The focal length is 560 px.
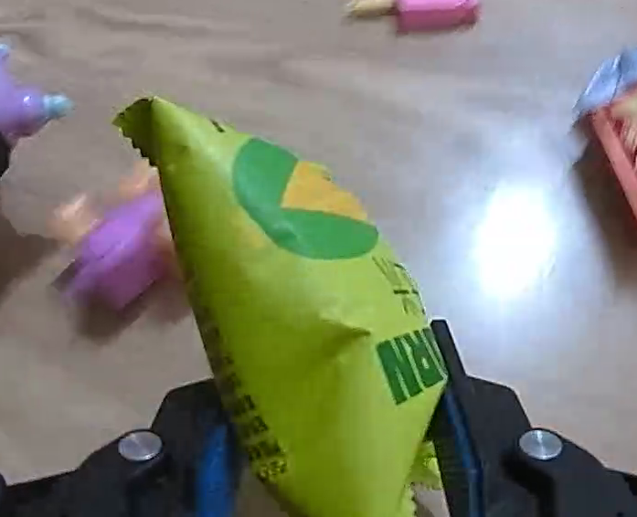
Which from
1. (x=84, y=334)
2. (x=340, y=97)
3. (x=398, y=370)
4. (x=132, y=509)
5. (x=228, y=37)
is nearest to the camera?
(x=132, y=509)

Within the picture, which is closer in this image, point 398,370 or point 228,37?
point 398,370

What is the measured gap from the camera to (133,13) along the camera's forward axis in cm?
28.5

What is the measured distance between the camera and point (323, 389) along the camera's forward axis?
0.08 m

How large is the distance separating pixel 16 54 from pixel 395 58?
0.22 meters

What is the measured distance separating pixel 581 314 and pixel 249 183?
0.12 metres

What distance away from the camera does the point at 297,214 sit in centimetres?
9.5

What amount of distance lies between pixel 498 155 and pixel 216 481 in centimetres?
16.8

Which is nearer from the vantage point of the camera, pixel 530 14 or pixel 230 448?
pixel 230 448

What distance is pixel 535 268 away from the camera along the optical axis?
17.8 cm

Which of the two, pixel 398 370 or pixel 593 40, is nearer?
pixel 398 370

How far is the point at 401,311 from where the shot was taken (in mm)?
95

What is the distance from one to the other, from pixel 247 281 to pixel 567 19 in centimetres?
24.3

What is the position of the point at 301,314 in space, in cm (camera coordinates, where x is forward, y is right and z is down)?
(8.7, -0.3, 0.9)

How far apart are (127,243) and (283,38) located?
0.14 meters

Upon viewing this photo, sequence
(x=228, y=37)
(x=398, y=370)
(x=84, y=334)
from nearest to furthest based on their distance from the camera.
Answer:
(x=398, y=370), (x=84, y=334), (x=228, y=37)

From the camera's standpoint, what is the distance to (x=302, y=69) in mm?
241

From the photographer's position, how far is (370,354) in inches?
3.40

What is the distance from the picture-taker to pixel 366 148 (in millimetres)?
213

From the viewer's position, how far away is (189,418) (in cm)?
8.7

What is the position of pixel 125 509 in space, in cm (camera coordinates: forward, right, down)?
(6.6, -2.5, 3.3)

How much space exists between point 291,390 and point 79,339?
12.6 centimetres

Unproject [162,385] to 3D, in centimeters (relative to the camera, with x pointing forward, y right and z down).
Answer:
(17.1, -5.0, 4.1)
